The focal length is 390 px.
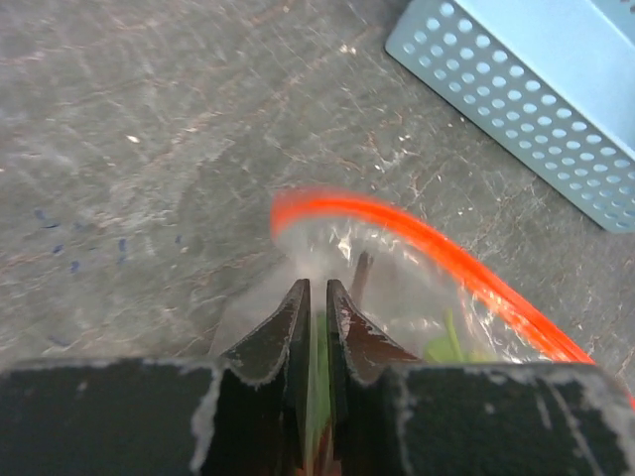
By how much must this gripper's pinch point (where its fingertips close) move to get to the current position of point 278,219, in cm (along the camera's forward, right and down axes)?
(11.1, -2.8, -3.1)

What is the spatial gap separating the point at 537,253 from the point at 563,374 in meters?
0.335

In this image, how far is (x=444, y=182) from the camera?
0.995ft

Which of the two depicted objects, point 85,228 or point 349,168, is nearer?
point 85,228

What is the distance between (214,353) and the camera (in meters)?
0.240

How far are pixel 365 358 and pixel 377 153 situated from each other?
22.9 centimetres

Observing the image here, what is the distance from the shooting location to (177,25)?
0.250 meters

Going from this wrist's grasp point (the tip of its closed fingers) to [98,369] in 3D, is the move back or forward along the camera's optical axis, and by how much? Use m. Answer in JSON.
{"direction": "back", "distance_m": 0.116}

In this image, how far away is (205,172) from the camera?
248 millimetres

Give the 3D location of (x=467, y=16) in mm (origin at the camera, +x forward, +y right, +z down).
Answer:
(227, 85, -131)

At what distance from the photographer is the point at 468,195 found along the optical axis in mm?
309

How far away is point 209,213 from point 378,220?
0.383 feet

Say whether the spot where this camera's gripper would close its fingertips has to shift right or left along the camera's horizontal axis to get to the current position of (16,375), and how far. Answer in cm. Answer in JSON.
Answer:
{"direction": "left", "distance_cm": 2.4}

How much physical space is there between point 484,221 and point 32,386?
321 millimetres

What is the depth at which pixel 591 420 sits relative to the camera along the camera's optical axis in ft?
0.099

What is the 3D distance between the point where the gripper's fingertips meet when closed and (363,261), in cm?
12.8

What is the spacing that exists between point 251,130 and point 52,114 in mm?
116

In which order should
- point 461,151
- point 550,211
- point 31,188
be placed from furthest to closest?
point 550,211 > point 461,151 > point 31,188

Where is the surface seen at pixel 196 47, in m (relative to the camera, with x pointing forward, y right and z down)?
(0.253, -0.083, -0.125)

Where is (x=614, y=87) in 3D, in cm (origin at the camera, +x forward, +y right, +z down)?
(36.8, 27.9, -14.4)

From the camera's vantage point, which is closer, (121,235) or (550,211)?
(121,235)

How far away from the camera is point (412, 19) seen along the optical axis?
0.824 feet

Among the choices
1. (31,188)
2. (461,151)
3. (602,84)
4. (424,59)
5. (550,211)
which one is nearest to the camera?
(31,188)

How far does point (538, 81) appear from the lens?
0.794 feet

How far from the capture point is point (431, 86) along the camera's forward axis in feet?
0.987

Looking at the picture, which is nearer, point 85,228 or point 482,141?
point 85,228

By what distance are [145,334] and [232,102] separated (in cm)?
15.7
